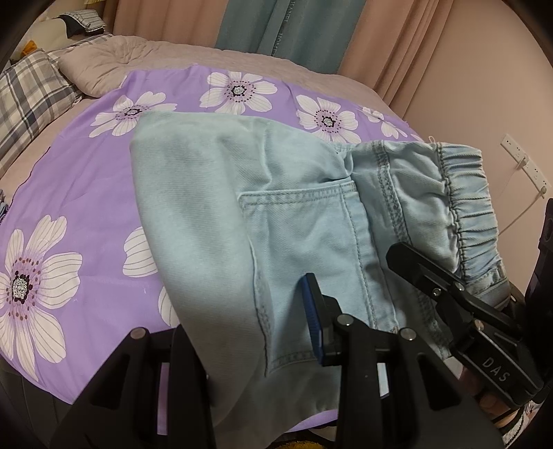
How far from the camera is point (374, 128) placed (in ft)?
2.02

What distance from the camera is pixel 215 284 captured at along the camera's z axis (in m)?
0.07

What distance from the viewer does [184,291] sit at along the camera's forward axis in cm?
6.9

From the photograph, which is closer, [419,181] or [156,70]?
[419,181]

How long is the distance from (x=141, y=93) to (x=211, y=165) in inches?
24.40

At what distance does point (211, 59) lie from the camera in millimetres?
693

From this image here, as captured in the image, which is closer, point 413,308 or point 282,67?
point 413,308

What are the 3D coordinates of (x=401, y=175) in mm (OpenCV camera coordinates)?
(95, -36, 142)

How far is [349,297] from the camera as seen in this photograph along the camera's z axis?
13.8 cm

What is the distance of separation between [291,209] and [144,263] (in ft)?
0.58

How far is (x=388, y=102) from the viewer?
4.023 ft

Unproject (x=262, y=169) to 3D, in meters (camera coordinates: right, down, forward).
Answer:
(-0.011, -0.033, 0.130)

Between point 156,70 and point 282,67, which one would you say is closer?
point 156,70

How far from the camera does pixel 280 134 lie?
148 millimetres

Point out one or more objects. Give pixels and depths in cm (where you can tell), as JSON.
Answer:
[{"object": "purple flowered sheet", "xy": [86, 180]}, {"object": "bed", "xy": [242, 55], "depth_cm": 83.9}]

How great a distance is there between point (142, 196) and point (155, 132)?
0.121ft

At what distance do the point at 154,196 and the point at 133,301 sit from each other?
0.16m

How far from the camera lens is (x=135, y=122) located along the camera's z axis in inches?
14.54
